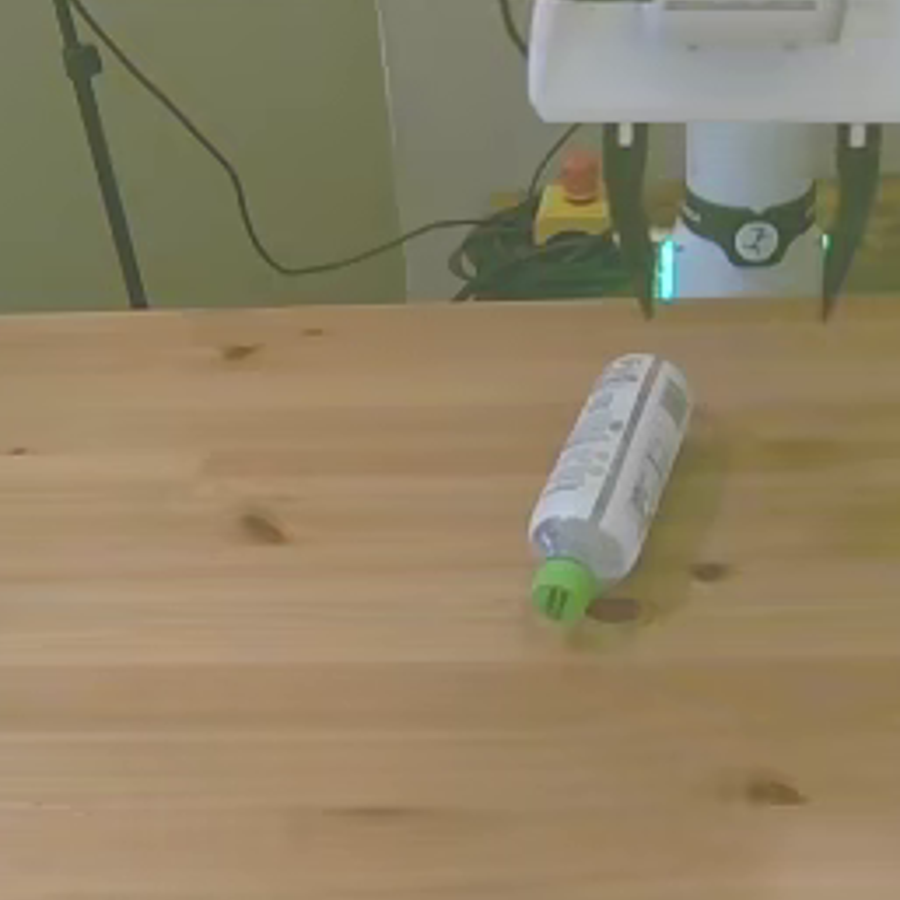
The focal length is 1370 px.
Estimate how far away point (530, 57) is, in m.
0.641
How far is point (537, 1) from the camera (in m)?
0.629
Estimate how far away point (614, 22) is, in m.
0.634
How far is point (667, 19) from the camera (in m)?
0.630
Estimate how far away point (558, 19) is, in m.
0.633
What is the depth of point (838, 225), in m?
0.656
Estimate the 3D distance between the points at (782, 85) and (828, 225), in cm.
7.2
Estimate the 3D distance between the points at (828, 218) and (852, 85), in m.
0.064
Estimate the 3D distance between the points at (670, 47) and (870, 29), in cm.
9.0
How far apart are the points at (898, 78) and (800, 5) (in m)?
0.055
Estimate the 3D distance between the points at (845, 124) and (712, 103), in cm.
6.3
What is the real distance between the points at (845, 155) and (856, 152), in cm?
0.5
